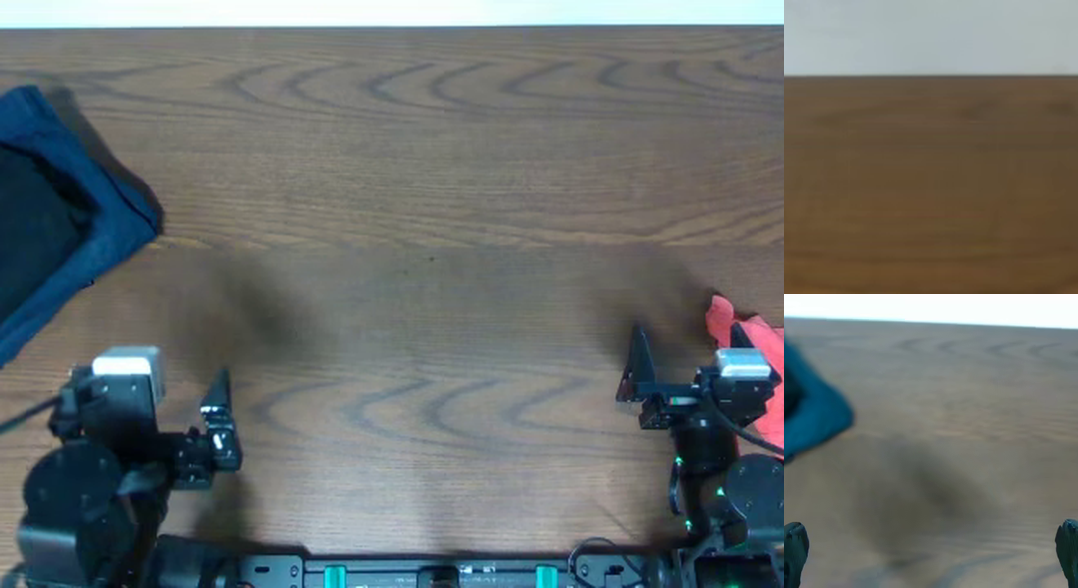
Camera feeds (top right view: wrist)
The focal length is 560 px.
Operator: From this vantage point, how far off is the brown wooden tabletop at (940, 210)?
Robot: approx. 41 centimeters
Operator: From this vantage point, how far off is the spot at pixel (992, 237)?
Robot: approx. 38 centimeters
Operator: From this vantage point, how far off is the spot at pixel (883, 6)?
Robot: approx. 58 centimeters
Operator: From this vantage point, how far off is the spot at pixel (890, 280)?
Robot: approx. 35 centimeters
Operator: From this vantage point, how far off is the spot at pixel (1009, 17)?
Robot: approx. 58 centimeters
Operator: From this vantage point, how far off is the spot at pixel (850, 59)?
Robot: approx. 61 centimeters
